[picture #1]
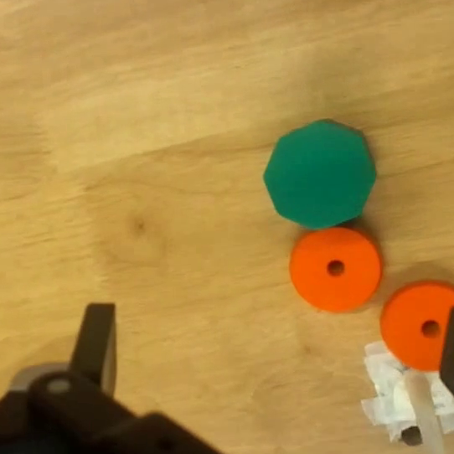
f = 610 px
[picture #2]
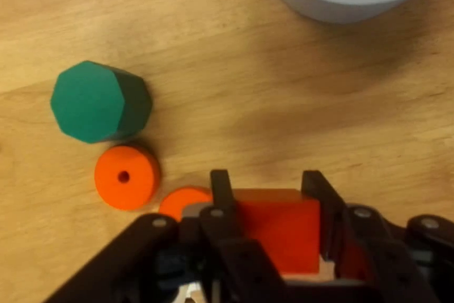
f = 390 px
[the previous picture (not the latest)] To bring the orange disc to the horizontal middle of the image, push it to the left.
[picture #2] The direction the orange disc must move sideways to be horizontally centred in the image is right.
